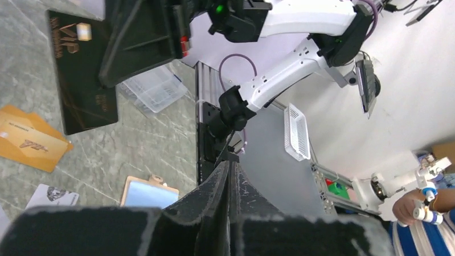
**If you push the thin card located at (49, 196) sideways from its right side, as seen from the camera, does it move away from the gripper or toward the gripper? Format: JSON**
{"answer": "away from the gripper"}

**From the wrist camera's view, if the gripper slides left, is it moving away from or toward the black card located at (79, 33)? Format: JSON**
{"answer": "toward"}

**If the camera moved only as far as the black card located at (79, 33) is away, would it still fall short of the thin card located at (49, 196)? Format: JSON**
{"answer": "yes"}

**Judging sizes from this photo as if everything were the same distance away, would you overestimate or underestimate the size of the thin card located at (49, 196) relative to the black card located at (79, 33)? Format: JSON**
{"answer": "underestimate"}

